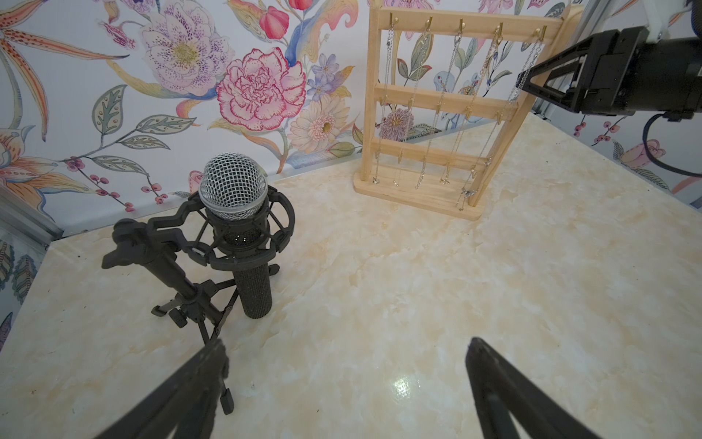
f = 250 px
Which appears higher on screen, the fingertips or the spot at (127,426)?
the fingertips
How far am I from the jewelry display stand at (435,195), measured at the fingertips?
about 16.2 inches
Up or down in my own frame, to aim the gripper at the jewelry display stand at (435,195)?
down
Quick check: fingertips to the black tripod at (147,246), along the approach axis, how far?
about 4.0 inches
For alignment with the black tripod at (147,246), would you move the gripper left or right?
left
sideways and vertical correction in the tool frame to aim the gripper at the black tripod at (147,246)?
left by 6.2 inches, down by 0.8 inches
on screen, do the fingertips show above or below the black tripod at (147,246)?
below
